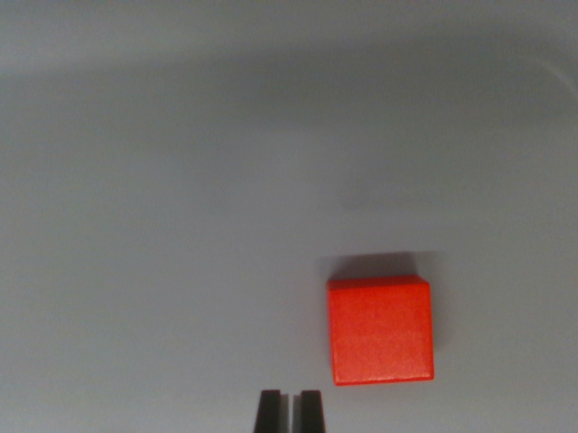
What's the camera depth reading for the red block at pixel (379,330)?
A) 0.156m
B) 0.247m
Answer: B
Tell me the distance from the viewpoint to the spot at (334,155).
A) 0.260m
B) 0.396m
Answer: A
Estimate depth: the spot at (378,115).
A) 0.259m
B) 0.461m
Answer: A
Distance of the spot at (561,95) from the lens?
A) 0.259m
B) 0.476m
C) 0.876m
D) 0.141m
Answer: A
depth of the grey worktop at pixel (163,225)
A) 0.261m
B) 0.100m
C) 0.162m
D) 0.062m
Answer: A
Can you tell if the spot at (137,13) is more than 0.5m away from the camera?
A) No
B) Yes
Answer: A
